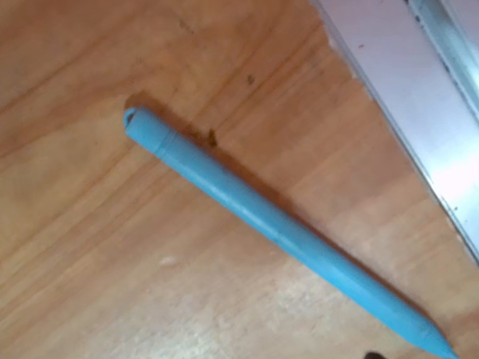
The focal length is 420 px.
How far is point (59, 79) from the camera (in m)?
0.12
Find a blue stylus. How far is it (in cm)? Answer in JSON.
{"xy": [290, 231], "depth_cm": 12.1}
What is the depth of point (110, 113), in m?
0.12
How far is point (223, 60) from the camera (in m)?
0.11
